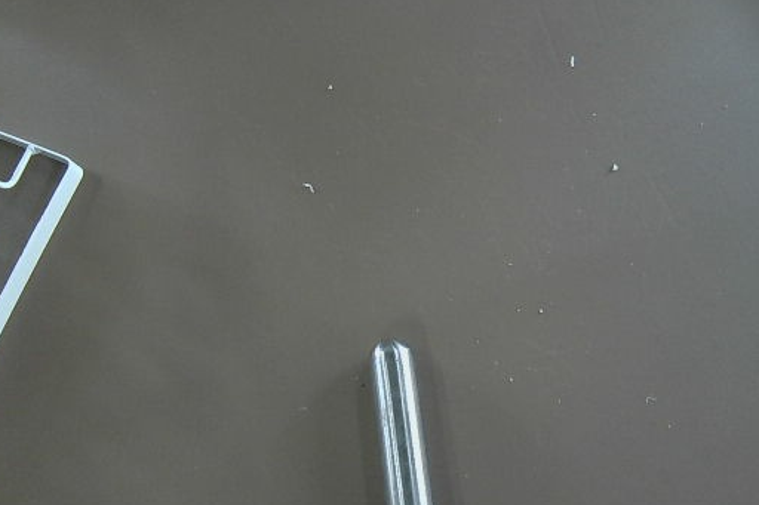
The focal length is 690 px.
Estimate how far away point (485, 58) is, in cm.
41.8
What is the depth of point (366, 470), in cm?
36.0
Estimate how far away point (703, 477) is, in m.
0.36
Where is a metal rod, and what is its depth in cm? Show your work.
Location: (393, 370)
Opposite edges: (386, 478), (427, 473)
Apparent size = sqrt((427 - 386)^2 + (478 - 473)^2) = 41 px
Actual size: about 2.1 cm
Distance from the camera = focal length * actual size / apparent size = 690 * 2.1 / 41 = 35.3 cm
